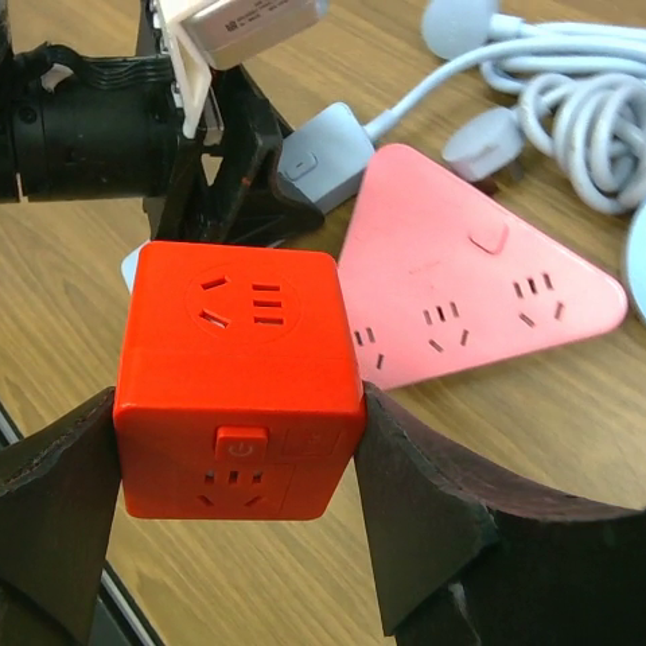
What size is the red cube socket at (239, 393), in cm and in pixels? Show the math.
Actual span ≈ 7.9 cm
Opposite edges: (239, 248), (239, 518)
Span in pixels = 518 - 248 = 270 px
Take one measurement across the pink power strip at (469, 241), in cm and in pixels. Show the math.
Actual span ≈ 8.9 cm
Opposite edges: (452, 174), (500, 359)
Span in pixels = sqrt((500 - 452)^2 + (359 - 174)^2) = 191 px
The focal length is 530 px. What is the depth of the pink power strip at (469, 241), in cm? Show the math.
Distance = focal length * actual span / span in pixels = 530 * 8.9 / 191 = 24.7 cm
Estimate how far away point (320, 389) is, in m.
0.12
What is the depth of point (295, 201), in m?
0.26
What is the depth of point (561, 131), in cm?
23.5
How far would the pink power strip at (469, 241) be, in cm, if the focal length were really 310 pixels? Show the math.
Distance = focal length * actual span / span in pixels = 310 * 8.9 / 191 = 14.4 cm
